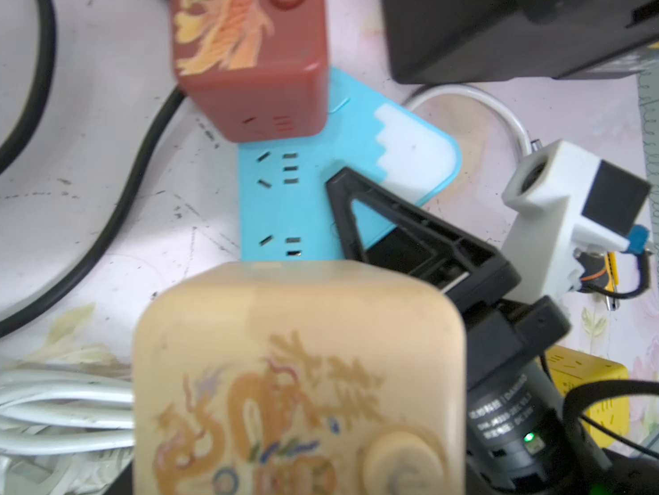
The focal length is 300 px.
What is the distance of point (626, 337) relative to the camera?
1.355 feet

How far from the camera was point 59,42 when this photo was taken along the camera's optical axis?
14.0 cm

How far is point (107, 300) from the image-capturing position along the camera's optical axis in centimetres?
15.4

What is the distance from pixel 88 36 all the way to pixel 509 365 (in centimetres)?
24.8

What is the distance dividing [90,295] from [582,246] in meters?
0.253

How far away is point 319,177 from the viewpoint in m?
0.157

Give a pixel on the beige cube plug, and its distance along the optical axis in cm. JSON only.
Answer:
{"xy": [299, 391], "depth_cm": 5.0}

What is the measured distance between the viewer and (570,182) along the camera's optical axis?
155mm

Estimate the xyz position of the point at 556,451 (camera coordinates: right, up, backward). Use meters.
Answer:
(0.096, -0.082, -0.142)

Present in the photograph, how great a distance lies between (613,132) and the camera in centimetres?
38.9

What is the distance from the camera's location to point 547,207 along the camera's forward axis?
16.2 cm

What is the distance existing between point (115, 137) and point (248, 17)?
10.8 centimetres

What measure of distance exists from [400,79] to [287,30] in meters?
0.156

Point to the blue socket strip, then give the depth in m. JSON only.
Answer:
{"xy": [289, 202], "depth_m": 0.157}

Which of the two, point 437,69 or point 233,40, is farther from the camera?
point 437,69

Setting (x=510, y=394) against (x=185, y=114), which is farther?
(x=185, y=114)

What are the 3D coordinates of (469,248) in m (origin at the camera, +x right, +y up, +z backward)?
(0.060, 0.000, -0.140)

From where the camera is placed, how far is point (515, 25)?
0.173 metres
